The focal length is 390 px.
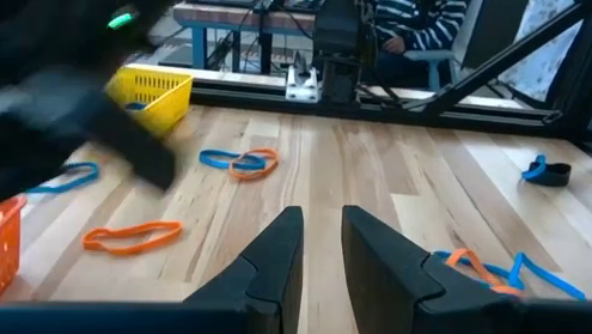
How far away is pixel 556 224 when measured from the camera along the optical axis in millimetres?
397

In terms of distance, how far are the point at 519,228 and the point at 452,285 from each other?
0.381 m

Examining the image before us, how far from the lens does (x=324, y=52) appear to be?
0.556 meters

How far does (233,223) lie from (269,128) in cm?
21.7

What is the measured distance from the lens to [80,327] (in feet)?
0.115

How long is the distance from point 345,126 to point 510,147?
0.784 ft

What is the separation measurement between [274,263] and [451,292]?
3.0 cm

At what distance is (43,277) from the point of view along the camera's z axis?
0.279 metres

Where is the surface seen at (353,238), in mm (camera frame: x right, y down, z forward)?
(13, 17, 90)

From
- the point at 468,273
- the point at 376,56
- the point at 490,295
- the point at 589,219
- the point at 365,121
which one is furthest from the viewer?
the point at 365,121

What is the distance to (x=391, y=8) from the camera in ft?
5.185

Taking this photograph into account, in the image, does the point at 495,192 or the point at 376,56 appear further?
the point at 376,56

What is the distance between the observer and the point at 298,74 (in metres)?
0.695

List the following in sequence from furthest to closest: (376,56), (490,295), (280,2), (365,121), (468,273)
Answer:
(280,2), (365,121), (376,56), (468,273), (490,295)

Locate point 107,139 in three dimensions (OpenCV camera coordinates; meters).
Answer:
(-0.058, -0.008, 0.117)

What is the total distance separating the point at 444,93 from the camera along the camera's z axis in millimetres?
588

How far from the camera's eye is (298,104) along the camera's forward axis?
59.4 cm

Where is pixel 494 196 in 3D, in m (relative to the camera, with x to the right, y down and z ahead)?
(0.221, 0.033, 0.434)

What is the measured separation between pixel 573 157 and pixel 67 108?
63.6 centimetres

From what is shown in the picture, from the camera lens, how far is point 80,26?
15.0 centimetres

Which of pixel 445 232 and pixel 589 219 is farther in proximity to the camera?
pixel 589 219

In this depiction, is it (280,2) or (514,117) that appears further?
(280,2)

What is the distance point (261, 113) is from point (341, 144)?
142mm
